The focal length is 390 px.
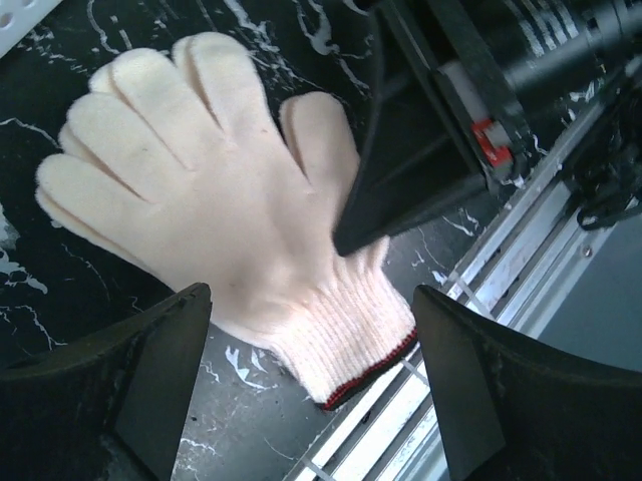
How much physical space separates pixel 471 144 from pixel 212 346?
0.17 meters

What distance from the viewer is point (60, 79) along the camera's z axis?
0.20m

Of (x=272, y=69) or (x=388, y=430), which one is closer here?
(x=272, y=69)

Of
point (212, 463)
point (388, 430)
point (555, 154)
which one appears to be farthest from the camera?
point (555, 154)

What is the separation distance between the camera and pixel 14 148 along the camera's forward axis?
194 mm

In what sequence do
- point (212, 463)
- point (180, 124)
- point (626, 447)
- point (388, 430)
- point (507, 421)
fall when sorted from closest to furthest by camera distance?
point (626, 447), point (507, 421), point (180, 124), point (212, 463), point (388, 430)

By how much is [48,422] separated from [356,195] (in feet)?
0.52

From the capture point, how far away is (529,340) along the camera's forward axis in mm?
90

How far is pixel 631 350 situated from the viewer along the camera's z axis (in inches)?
13.73

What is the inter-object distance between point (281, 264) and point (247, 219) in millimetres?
29

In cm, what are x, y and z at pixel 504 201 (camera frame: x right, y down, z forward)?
(14.8, -3.3, 30.3)

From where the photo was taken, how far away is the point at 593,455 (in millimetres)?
58

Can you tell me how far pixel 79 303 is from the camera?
0.668 ft

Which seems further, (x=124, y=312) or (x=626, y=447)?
(x=124, y=312)

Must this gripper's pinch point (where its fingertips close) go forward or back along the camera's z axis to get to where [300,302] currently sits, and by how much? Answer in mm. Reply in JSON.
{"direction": "forward", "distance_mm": 57}

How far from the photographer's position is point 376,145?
192mm

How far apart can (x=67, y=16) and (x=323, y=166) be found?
0.15 meters

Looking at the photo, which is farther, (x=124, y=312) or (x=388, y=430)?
(x=388, y=430)

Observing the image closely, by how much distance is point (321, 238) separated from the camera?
209 millimetres

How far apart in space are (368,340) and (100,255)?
0.15m

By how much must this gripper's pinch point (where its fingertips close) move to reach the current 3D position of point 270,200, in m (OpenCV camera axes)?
(-0.022, -0.041, 0.059)

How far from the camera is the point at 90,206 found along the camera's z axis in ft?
0.59

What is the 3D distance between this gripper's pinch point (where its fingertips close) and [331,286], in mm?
61

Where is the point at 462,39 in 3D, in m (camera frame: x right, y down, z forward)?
(0.060, -0.082, 0.156)

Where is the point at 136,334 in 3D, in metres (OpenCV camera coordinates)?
(-0.042, 0.021, 0.093)

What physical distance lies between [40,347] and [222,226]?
0.363 feet

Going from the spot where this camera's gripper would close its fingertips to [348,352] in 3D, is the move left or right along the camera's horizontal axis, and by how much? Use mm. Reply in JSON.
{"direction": "right", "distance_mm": 19}
